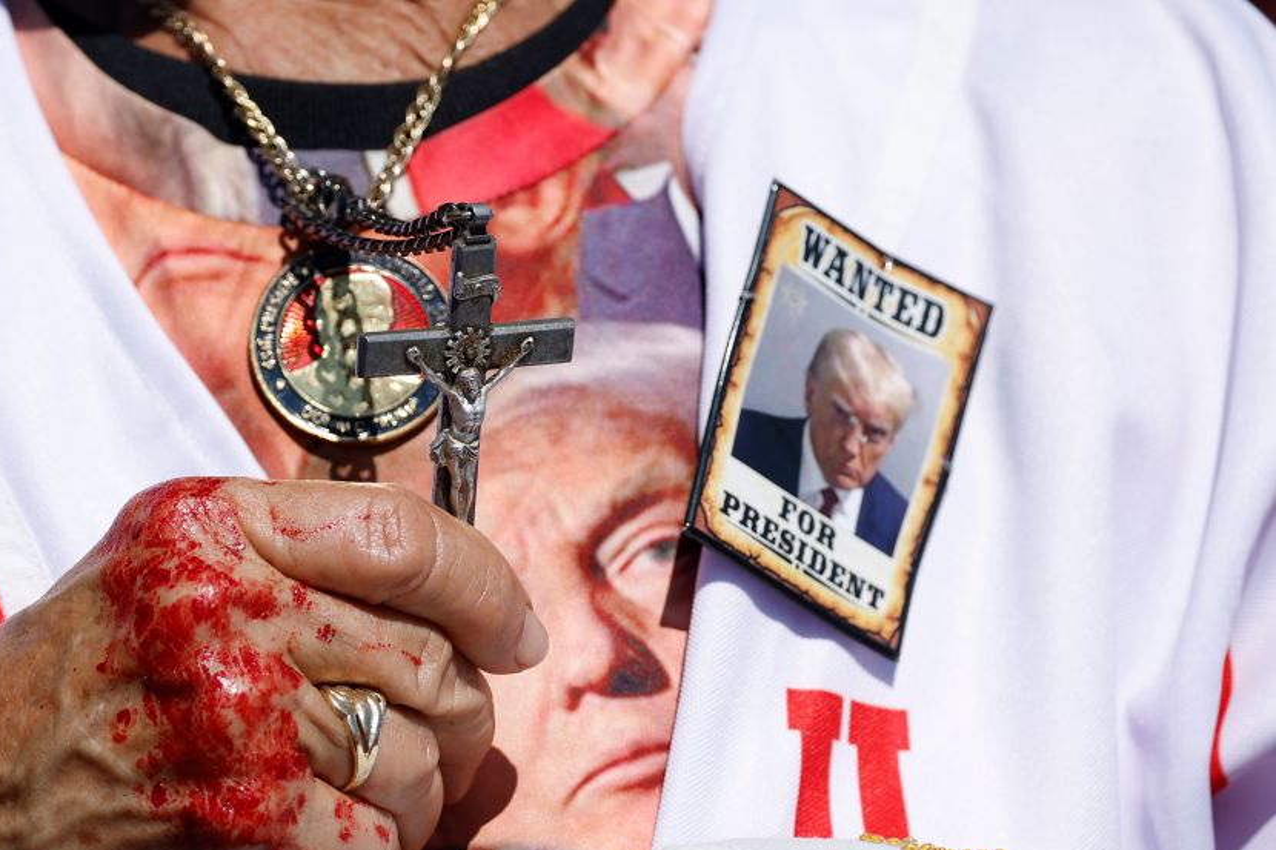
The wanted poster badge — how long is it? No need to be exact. 81 mm
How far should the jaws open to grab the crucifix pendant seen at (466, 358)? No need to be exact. 40 mm
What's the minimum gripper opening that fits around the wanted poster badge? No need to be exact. 52 mm
